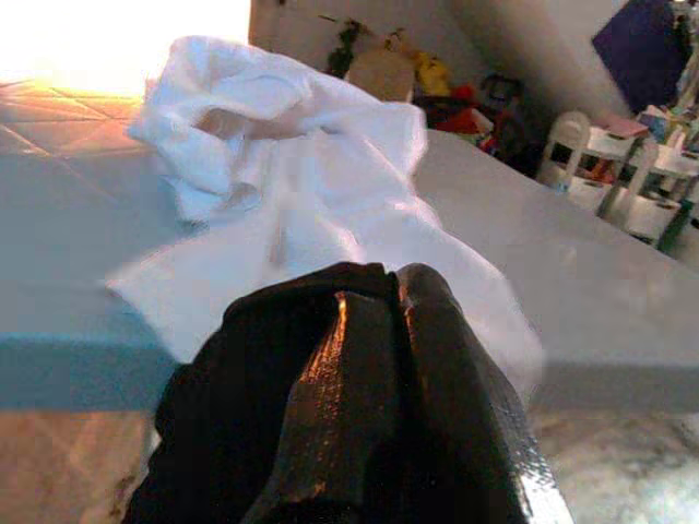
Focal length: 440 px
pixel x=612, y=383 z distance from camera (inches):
11.1
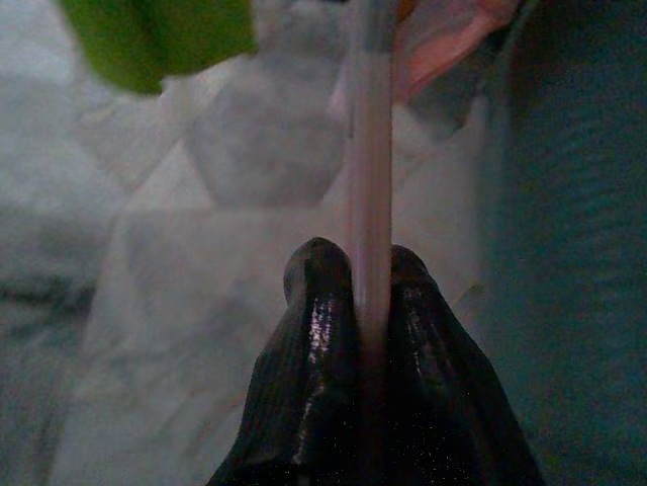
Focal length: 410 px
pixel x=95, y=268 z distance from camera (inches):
26.7
